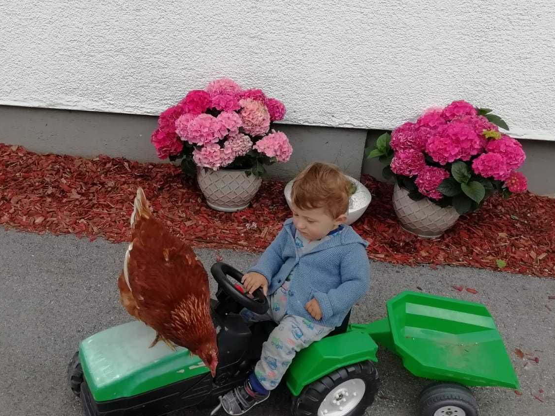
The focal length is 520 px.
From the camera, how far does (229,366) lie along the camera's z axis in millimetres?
2220

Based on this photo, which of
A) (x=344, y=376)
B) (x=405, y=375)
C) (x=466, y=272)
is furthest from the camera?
(x=466, y=272)

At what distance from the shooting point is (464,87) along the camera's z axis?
12.7 feet

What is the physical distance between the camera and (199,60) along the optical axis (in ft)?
12.2

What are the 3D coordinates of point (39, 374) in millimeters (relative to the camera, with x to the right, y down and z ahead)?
(-1135, 793, 2462)

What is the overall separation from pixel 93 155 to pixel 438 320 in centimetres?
290

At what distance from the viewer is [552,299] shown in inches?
135

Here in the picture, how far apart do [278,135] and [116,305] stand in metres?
1.58

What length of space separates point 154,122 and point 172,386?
2.45m

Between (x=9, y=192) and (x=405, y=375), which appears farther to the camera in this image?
(x=9, y=192)

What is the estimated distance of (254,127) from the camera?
139 inches

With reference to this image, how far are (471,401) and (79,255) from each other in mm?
2325

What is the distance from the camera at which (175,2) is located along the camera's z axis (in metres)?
3.53

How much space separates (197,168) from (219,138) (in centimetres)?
34

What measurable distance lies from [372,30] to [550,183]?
198cm

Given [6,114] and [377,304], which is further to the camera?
[6,114]

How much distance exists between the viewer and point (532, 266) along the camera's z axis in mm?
3656

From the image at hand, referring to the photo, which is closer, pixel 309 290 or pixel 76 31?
pixel 309 290

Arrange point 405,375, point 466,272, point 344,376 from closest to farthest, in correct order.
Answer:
point 344,376 < point 405,375 < point 466,272

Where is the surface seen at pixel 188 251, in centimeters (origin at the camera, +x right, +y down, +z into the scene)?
(-35, 17, 202)

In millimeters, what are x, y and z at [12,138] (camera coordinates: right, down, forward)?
(-2138, -561, 4045)

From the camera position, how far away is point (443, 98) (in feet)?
12.8

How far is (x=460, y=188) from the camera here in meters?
3.48
